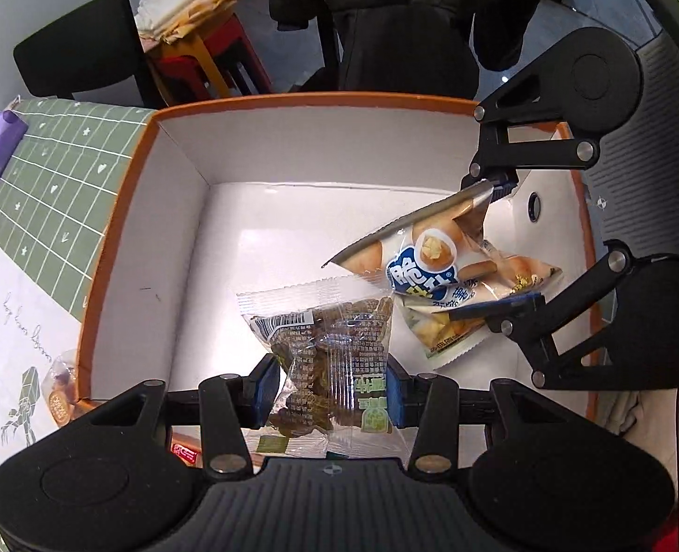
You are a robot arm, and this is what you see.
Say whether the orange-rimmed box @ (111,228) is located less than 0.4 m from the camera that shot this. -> yes
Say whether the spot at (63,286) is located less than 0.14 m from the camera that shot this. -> no
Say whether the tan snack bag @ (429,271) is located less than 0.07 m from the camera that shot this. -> no
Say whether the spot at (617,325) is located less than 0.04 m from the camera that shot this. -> no
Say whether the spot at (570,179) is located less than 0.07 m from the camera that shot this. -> no
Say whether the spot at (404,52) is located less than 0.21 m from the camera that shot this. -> no
